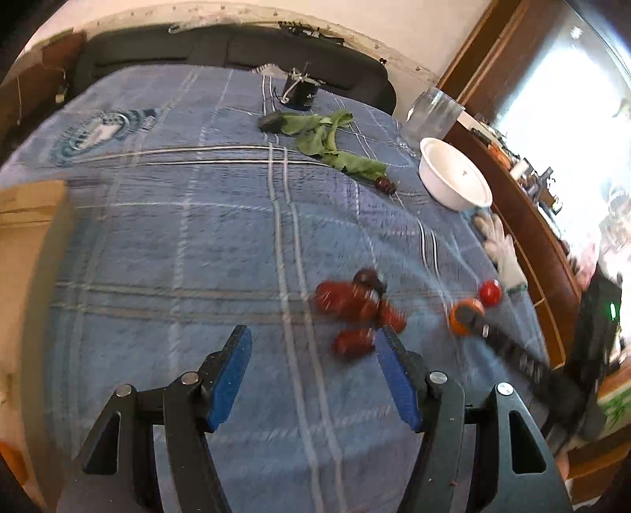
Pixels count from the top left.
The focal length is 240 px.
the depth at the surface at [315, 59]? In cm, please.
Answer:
83.2 cm.
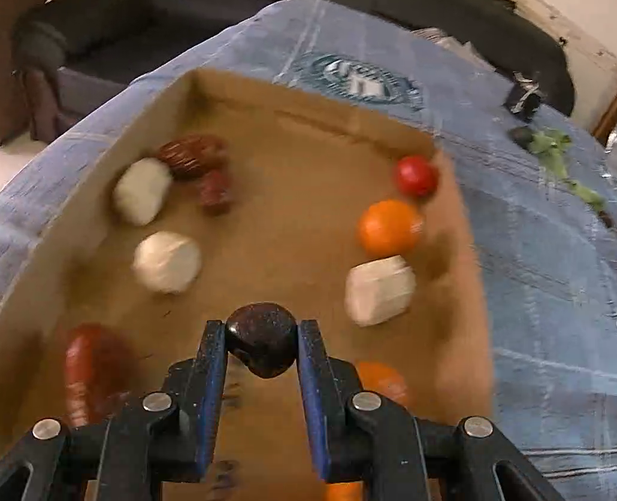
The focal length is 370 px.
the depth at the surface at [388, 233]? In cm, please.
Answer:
20.3 cm.
